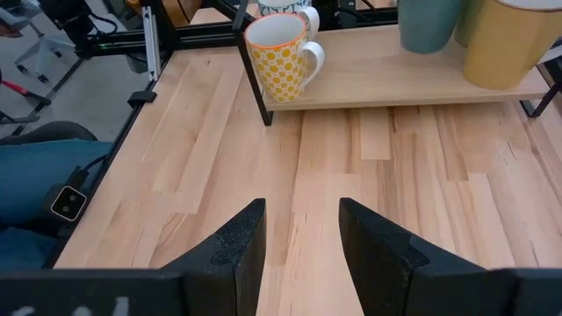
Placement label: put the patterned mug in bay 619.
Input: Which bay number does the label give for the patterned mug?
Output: The label says the patterned mug goes in bay 619.
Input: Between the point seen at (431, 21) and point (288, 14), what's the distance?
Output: around 21 centimeters
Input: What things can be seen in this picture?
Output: Mugs, cups, a wooden shelf, a wooden table, gripper fingers
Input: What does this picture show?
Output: A gripper with two black fingers points over a wooden tabletop towards a low shelf holding mugs and cups.
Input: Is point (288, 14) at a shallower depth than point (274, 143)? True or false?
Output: true
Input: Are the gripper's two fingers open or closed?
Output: Open
